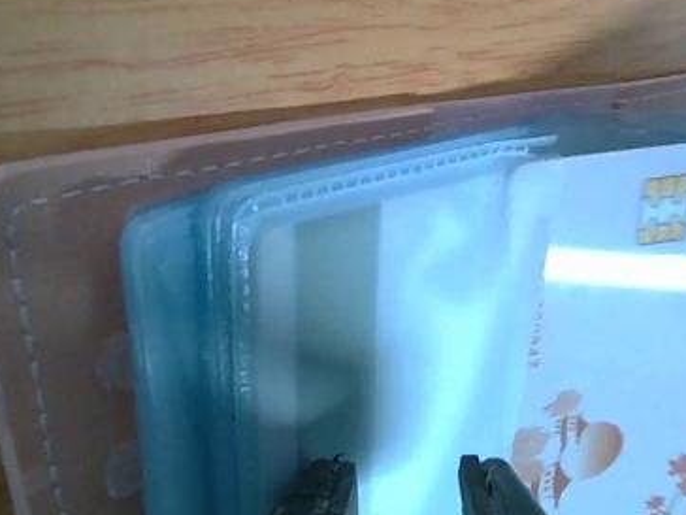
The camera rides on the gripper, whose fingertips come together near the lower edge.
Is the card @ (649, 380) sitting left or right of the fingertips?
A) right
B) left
A)
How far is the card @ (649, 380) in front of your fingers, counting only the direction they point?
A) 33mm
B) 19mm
A)
